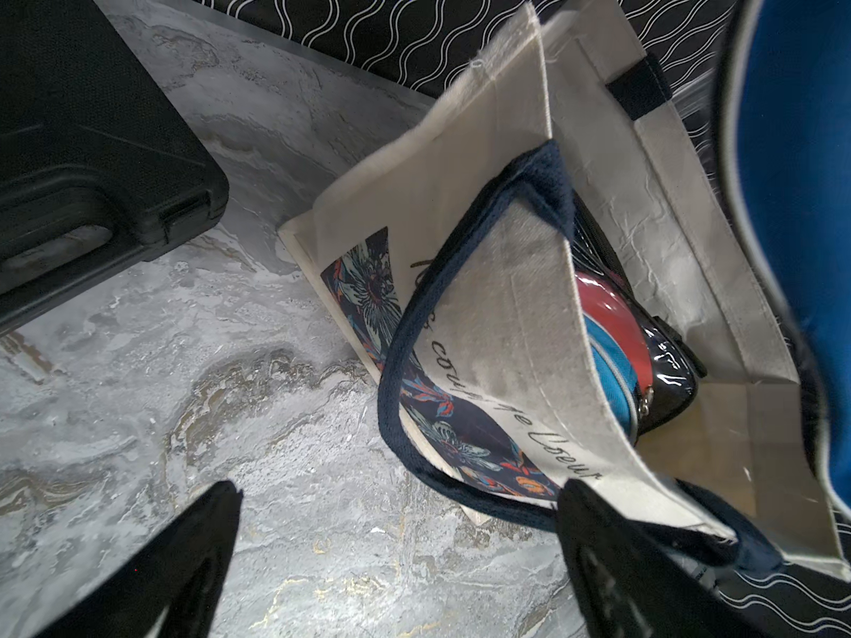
If you counted objects on each side of the photo's vertical midline, which side's count, left or right, would include the black case located at (46, 140)?
Answer: left
When the black case located at (46, 140) is dragged toward the photo's centre, which side of it trails, right or left?
Answer: left
